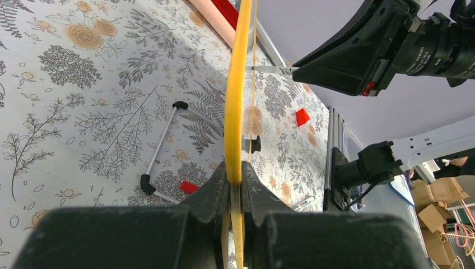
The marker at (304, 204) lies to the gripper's right.
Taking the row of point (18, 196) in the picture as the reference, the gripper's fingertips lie above it.
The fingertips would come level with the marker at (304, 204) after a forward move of 12.6 centimeters.
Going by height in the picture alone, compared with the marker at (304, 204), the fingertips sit higher.
